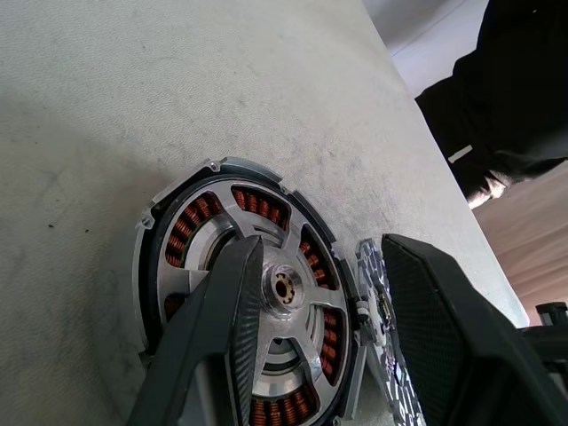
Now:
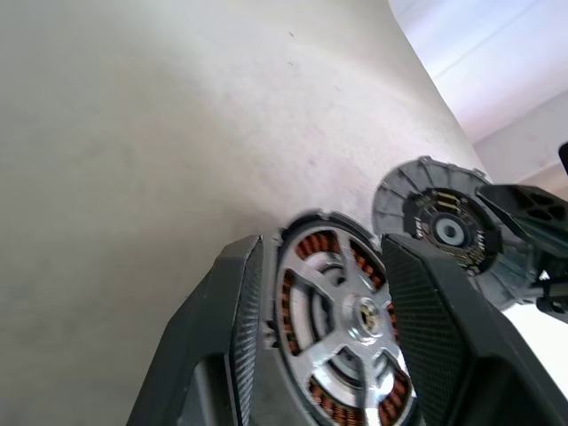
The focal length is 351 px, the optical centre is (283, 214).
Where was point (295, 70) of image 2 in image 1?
[230, 6]
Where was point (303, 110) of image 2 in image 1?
[235, 50]
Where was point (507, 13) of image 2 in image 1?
out of view
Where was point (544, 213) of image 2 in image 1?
moved
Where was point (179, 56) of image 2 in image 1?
out of view
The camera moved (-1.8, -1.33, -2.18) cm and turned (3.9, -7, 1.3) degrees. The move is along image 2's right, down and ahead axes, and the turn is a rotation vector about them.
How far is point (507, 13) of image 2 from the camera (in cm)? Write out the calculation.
In image 1: out of view, so can't triangulate
Estimated depth ≈ 85.2 cm
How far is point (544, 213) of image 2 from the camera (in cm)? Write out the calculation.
In image 1: it moved, so can't triangulate
Estimated depth ≈ 16.7 cm
